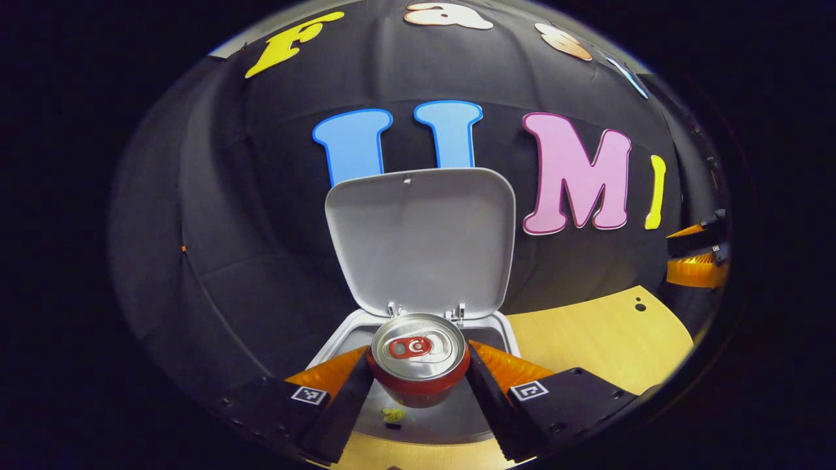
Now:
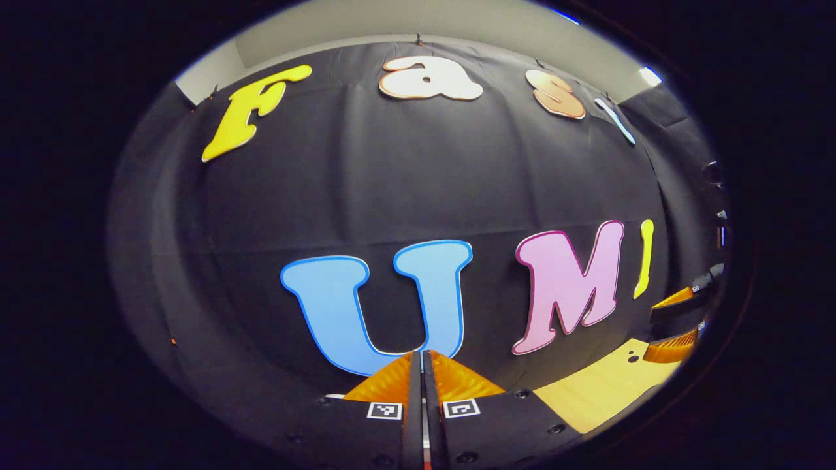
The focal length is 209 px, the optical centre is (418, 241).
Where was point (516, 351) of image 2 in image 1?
[527, 228]
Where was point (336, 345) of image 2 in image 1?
hidden
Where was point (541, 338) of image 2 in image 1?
[551, 220]
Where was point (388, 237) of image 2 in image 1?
[410, 97]
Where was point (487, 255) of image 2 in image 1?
[497, 123]
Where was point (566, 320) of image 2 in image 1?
[576, 208]
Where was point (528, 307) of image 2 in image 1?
[537, 178]
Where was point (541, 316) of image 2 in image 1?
[550, 190]
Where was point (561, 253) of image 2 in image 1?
[566, 133]
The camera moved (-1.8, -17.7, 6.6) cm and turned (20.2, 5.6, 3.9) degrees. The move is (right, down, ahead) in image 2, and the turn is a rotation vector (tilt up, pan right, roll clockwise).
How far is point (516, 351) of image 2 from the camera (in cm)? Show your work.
In image 1: (527, 228)
Lens distortion: too large to triangulate
Estimated depth ~ 36.7 cm
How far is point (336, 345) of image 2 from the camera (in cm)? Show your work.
In image 1: hidden, so can't triangulate
Estimated depth ~ 33.6 cm
